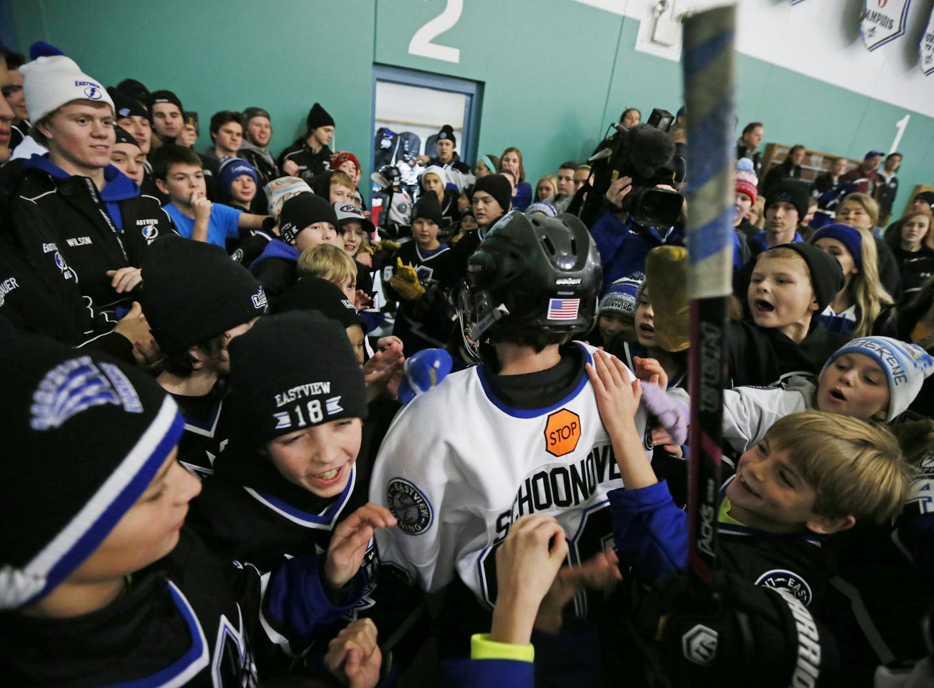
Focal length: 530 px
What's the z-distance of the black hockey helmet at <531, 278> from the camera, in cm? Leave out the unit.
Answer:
86.9
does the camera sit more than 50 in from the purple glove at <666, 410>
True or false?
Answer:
false
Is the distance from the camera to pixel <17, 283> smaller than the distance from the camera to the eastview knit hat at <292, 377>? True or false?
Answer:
false
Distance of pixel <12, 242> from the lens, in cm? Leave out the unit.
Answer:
134.8
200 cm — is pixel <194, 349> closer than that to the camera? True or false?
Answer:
true
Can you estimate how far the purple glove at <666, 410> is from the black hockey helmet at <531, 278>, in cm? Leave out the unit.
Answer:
35.2
